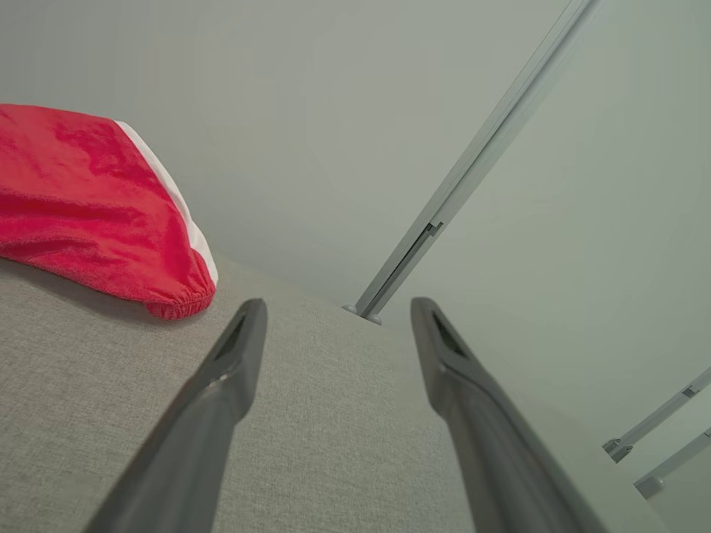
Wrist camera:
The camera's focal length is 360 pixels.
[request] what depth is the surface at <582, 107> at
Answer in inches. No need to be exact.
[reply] 27 inches
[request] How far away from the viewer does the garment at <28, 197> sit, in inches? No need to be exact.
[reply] 9 inches
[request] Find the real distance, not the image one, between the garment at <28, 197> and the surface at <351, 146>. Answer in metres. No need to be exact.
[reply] 0.50 metres
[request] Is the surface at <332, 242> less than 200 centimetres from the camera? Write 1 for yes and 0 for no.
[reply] 1
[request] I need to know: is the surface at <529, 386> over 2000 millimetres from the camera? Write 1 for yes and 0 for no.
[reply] 0
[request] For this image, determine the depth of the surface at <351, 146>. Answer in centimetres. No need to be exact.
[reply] 66 centimetres
